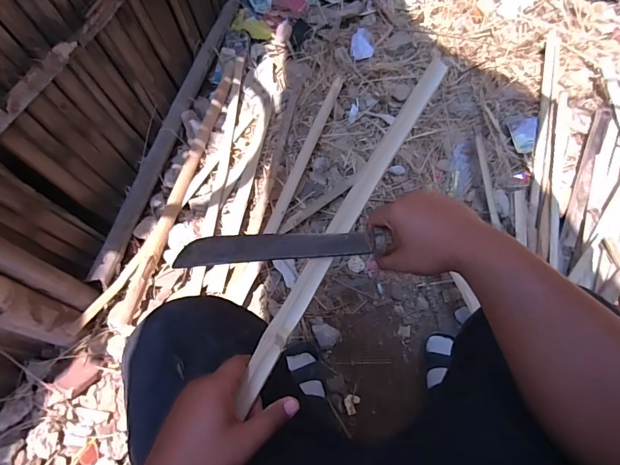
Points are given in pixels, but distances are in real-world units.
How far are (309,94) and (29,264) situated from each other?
75.2 cm

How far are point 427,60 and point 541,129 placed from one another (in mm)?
361

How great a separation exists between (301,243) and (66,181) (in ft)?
1.978

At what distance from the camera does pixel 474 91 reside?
1.049 metres

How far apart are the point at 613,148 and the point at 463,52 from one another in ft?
1.513

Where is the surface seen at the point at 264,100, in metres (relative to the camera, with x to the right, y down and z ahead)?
(-0.124, -0.361, 1.140)

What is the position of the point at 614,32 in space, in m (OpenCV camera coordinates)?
(0.827, -0.542, 1.087)

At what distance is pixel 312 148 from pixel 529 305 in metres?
0.751

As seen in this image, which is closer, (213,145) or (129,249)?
(129,249)

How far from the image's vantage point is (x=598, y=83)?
1008 millimetres

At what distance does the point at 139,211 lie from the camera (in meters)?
0.932

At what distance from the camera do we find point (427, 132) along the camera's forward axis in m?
1.010

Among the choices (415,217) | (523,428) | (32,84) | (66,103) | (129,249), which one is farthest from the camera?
(129,249)

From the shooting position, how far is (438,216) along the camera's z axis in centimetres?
39.6

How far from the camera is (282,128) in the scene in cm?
106.4

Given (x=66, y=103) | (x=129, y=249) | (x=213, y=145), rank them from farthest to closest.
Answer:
(x=213, y=145) > (x=129, y=249) > (x=66, y=103)

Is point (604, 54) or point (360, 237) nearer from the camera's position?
point (360, 237)

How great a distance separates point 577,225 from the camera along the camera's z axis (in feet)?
2.727

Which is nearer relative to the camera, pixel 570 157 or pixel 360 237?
pixel 360 237

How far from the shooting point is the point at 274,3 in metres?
1.299

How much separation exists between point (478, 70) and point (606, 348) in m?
0.984

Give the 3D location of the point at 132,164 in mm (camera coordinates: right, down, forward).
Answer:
(-411, -158, 975)

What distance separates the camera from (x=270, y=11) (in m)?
1.292
